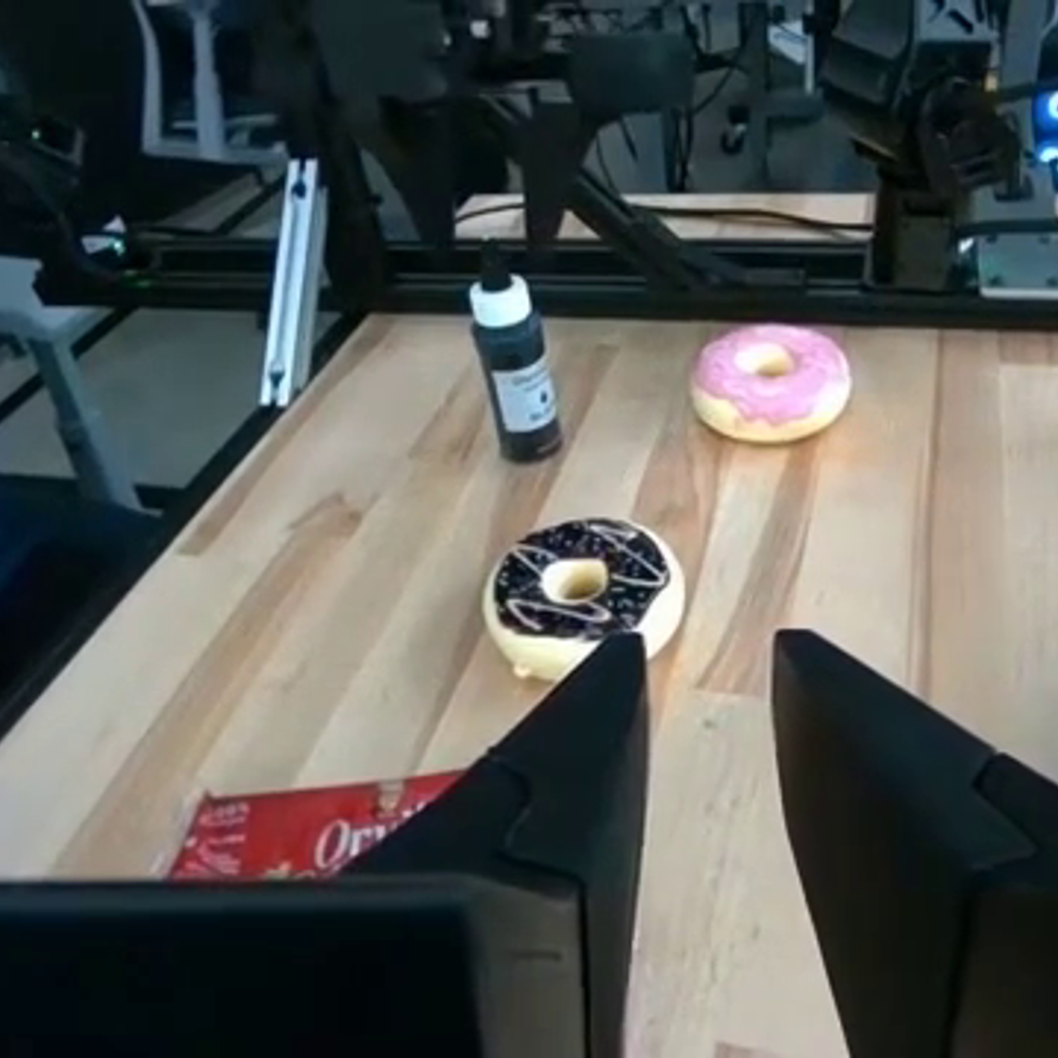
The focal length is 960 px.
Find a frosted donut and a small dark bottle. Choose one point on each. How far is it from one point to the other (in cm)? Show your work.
Frosted donut: at (771, 386), depth ≈ 48.9 cm
Small dark bottle: at (509, 333), depth ≈ 45.3 cm
Gap across the image ≈ 13.0 cm
Depth gap = 48.9 - 45.3 = 3.6 cm
Distance = √(gap across the image² + depth gap²) = √(13.0² + 3.6²) = 13.5 cm
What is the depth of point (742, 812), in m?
0.338
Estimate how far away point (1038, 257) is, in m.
0.550
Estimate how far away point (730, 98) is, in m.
3.018
